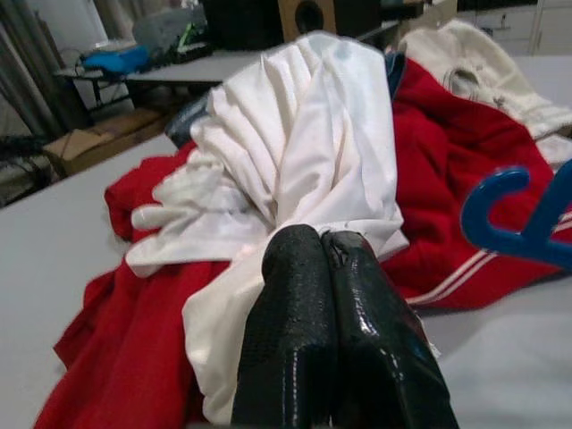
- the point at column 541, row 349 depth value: 0.224 meters
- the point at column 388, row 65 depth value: 0.345 meters
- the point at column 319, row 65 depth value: 0.313 meters
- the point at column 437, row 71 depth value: 0.425 meters
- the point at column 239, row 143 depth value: 0.275 meters
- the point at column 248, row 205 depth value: 0.254 meters
